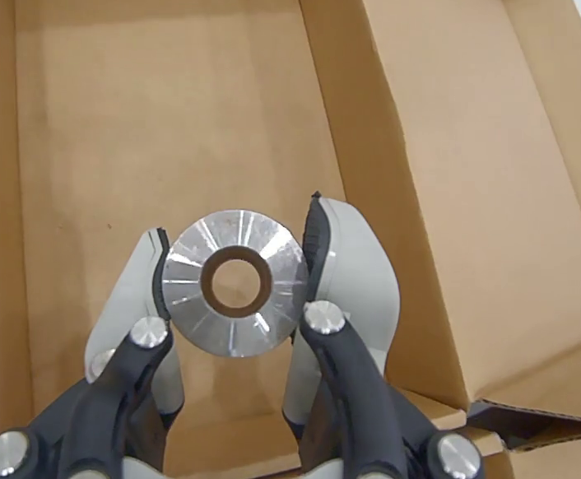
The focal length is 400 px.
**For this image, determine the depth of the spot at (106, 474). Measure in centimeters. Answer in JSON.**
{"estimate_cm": 5.8}

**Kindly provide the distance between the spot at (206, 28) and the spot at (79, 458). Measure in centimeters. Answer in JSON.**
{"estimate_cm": 28.1}

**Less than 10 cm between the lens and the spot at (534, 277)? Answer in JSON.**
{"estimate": false}

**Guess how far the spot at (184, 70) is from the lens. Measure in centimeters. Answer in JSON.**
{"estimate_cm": 26.0}

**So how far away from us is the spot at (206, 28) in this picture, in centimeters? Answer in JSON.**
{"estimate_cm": 27.0}

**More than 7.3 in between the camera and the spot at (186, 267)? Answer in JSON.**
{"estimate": false}

